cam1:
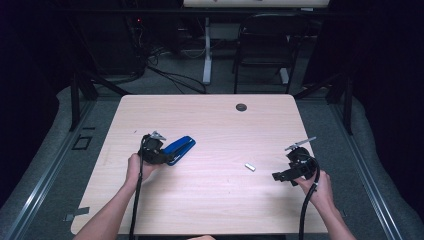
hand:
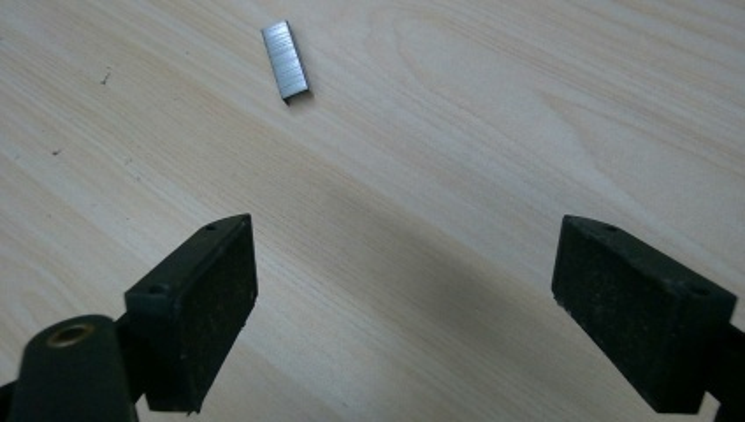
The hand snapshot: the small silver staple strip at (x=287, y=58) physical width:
1.3 cm
